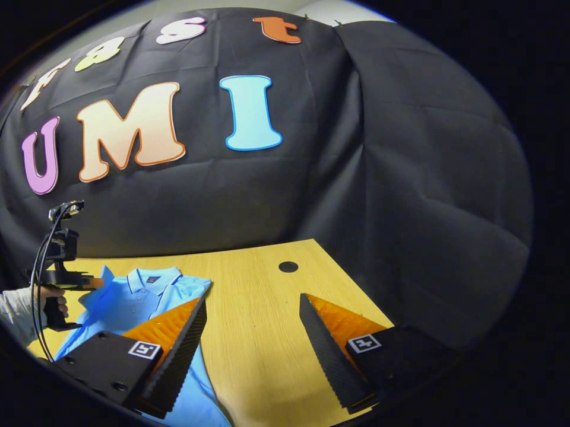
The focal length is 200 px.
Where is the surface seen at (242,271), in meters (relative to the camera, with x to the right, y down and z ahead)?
(-0.110, 0.179, 0.479)

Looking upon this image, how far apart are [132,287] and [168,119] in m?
0.540

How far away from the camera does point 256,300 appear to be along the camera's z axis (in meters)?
0.377

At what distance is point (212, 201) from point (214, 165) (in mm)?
118

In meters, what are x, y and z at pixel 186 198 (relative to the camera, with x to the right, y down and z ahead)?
(-0.280, -0.049, 0.487)

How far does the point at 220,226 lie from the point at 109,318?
17.50 inches

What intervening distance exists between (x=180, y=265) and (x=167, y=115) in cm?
50.9

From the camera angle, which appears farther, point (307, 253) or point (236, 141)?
point (307, 253)

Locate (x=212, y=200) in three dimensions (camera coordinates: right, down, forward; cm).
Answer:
(-20.9, -4.3, 51.8)

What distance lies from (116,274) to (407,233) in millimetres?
994

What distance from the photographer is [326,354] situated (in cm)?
7.6

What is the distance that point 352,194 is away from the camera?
719 mm

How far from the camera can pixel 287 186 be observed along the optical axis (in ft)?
1.947

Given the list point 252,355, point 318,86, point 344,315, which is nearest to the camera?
point 344,315

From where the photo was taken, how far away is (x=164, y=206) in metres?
0.466

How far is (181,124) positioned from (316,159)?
1.456ft

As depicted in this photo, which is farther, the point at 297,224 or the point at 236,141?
the point at 297,224

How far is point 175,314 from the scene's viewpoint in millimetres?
95

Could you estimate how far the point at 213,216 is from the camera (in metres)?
0.535

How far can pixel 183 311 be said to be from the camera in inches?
3.94

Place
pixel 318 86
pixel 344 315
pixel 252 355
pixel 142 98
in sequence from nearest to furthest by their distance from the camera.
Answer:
pixel 344 315 → pixel 252 355 → pixel 142 98 → pixel 318 86

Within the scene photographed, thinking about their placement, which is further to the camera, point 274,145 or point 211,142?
point 274,145

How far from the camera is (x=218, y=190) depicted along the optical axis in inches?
20.26
